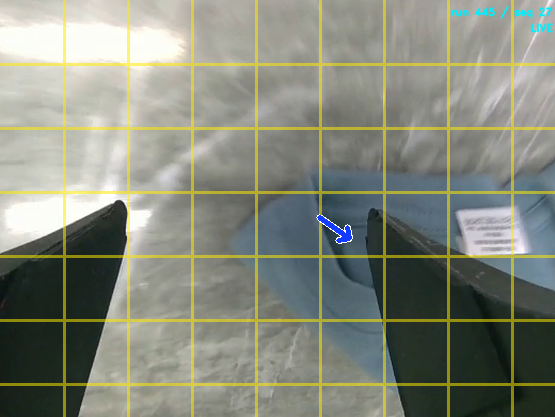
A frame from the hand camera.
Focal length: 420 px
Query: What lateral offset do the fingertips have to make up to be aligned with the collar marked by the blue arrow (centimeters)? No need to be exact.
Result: 5 right
